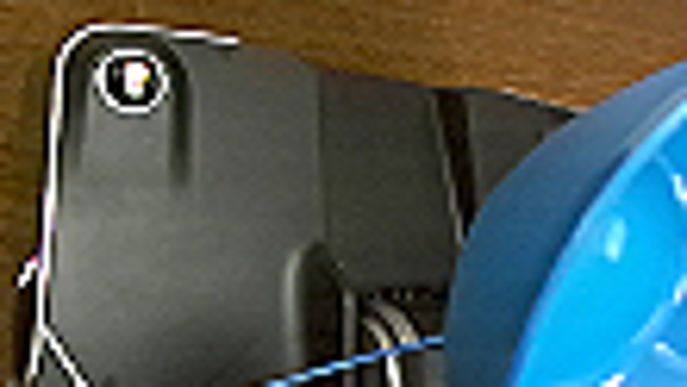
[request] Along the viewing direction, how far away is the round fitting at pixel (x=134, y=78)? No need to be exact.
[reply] Maybe 48 cm.
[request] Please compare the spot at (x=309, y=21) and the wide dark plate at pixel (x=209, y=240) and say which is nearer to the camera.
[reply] The wide dark plate at pixel (x=209, y=240), by the look of it.
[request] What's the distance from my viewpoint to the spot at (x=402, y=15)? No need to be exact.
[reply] Looks like 93 cm.
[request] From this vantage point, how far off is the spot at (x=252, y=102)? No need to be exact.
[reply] Approximately 52 cm.
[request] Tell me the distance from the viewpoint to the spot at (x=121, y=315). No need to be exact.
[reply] Depth: 44 cm.
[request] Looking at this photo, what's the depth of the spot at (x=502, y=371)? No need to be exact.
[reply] About 16 cm from the camera.
